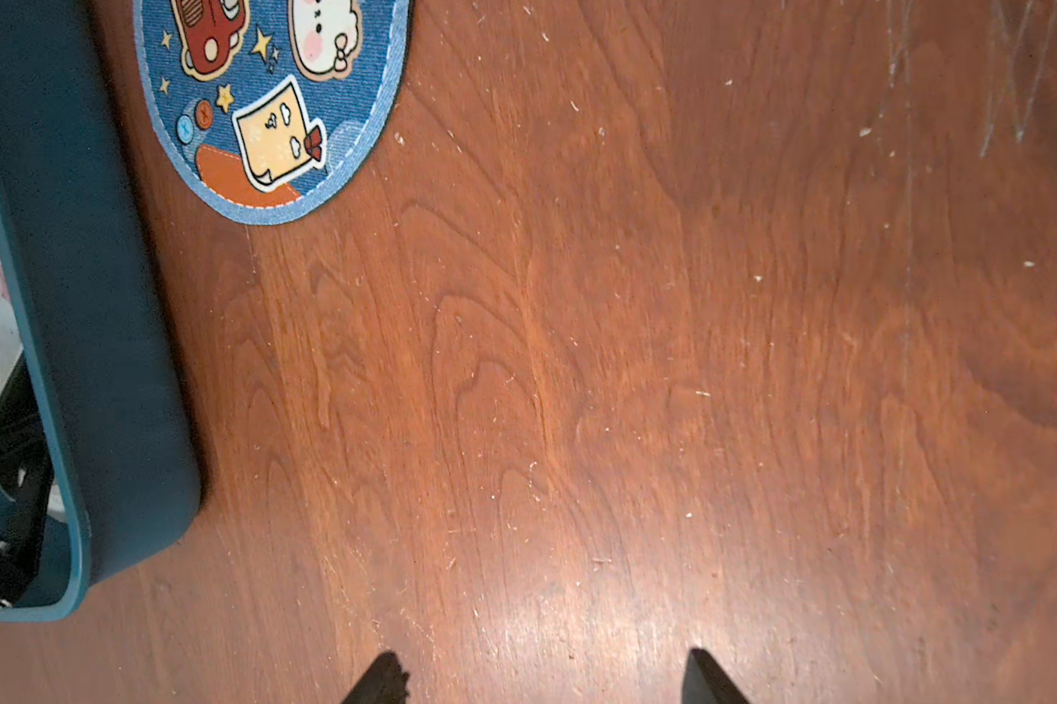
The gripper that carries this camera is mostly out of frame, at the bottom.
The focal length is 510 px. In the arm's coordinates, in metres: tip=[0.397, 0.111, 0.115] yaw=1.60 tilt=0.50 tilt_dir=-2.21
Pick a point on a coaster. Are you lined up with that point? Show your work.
Coaster: at (267, 36)
Where the gripper would land: (661, 499)
Error right in the picture ≈ -0.183 m
Error up in the picture ≈ 0.177 m
Picture right, in the arm's axes = (cos(yaw), sin(yaw)) = (cos(1.60), sin(1.60)) = (-0.029, 1.000)
Picture up, in the arm's axes = (-sin(yaw), cos(yaw)) = (-1.000, -0.029)
Move = error right · picture right + error up · picture up = -0.183 · (-0.029, 1.000) + 0.177 · (-1.000, -0.029) = (-0.172, -0.188) m
Goal = tip + move = (0.397, 0.111) + (-0.172, -0.188) = (0.225, -0.077) m
Distance to move = √((-0.172)² + (-0.188)²) = 0.255 m
Lined up (within 0.02 m)? 0.255 ≥ 0.02, so no
